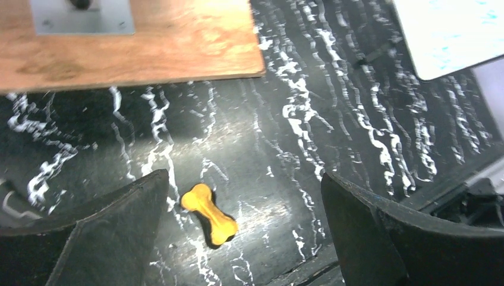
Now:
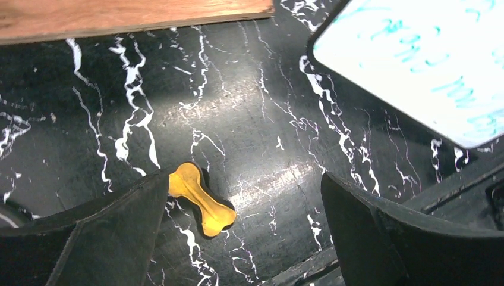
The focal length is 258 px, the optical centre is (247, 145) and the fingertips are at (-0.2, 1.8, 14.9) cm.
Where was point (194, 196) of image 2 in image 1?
[205, 211]
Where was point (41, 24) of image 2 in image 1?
[96, 76]
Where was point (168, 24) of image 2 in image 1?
[187, 79]
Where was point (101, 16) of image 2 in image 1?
[139, 72]
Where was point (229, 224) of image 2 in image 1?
[232, 235]
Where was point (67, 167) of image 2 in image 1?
[103, 186]
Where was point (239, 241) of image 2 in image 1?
[239, 251]
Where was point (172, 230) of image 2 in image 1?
[184, 242]
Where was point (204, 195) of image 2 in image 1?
[213, 209]
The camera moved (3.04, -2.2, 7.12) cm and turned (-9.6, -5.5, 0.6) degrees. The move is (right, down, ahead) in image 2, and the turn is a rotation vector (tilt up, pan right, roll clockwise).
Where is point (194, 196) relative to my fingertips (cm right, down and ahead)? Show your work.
Same point in image 1: (205, 211)
Lens distortion: small
Without the rotation = (205, 211) rotated by (9.6, 5.5, -0.6) degrees = (231, 166)
Shift in x = 231 - 194 = 37 px
Pixels from centre = 231 - 247 = -16 px
Depth = (focal length * move right - pixels from centre * move ahead) / shift = (258 * 3.04 - (-16) * 7.12) / 37 = (784.32 - (-113.92)) / 37 = 898.24 / 37 = 24.3 cm
Right of the camera = (x - centre x) * depth / focal length = (194 - 247) * 24.3 / 258 = -5.0 cm
Down from the camera = (y - centre y) * depth / focal length = (196 - 145) * 24.3 / 258 = 4.8 cm
From the fingertips = (right, down, depth) - fingertips = (-5.0, 4.8, 24.3) - (-0.2, 1.8, 14.9) = (-4.8, 3.0, 9.4) cm
Between the fingers? no
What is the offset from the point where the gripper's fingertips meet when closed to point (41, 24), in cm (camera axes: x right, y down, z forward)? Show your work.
Same point in image 1: (96, 76)
Lens distortion: small
Without the rotation = (96, 76) rotated by (9.6, 5.5, -0.6) degrees = (119, 34)
Shift in x = 119 - 41 = 78 px
Pixels from centre = 119 - 247 = -128 px
Depth = (focal length * move right - pixels from centre * move ahead) / shift = (258 * 3.04 - (-128) * 7.12) / 78 = (784.32 - (-911.36)) / 78 = 1695.68 / 78 = 21.7 cm
Right of the camera ≈ -17.6 cm
Down from the camera ≈ -10.4 cm
From the fingertips = (right, down, depth) - fingertips = (-17.6, -10.4, 21.7) - (-0.2, 1.8, 14.9) = (-17.4, -12.2, 6.8) cm
Between the fingers? no
